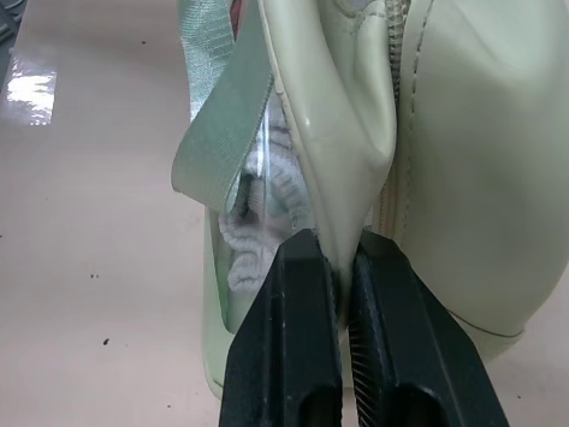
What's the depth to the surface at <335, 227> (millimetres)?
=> 78 millimetres.
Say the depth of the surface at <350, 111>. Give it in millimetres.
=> 79 millimetres.
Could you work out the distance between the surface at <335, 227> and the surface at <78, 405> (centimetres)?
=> 14.3 centimetres.
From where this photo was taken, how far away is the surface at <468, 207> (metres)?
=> 0.098 metres.
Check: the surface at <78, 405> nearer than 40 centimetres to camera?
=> Yes.
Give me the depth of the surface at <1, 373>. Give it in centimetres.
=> 17.8 centimetres.
